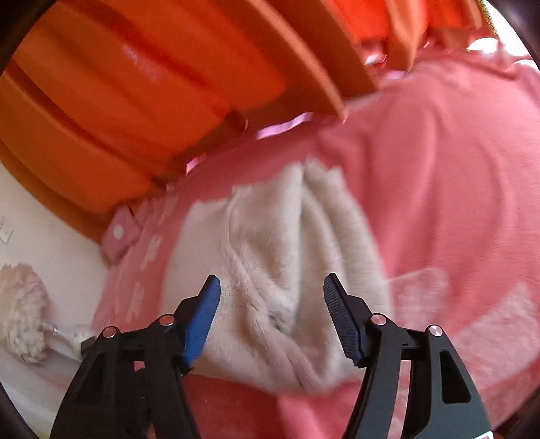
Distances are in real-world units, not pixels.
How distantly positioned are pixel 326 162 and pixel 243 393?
33.8 cm

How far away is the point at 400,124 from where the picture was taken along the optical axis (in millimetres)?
251

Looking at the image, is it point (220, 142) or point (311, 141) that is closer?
point (311, 141)

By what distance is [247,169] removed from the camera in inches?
16.43

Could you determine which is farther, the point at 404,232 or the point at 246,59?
the point at 246,59

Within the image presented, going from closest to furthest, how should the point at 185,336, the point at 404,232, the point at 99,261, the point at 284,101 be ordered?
the point at 185,336 < the point at 404,232 < the point at 284,101 < the point at 99,261

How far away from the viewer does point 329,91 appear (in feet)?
0.96

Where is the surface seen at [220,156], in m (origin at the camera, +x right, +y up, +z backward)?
(-0.134, 0.181, -0.530)

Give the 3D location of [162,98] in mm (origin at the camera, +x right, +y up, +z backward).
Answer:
(-242, 281, -357)

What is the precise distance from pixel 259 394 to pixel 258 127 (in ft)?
1.62

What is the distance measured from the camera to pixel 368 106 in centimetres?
31.5

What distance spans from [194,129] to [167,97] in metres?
0.11

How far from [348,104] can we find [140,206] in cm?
68.2

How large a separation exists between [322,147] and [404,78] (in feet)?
0.91

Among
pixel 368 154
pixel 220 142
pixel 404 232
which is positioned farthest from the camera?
pixel 220 142

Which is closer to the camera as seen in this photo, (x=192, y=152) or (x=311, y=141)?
(x=311, y=141)

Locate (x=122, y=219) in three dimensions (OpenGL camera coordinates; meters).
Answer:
(-0.503, 0.015, -0.575)

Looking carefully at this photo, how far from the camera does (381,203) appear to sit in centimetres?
21.6

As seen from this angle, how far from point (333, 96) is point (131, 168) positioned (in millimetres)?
559

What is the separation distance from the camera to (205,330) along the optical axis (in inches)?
3.36

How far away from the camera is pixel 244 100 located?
14.87 inches

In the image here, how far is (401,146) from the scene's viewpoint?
0.23 metres

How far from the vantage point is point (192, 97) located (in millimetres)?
376
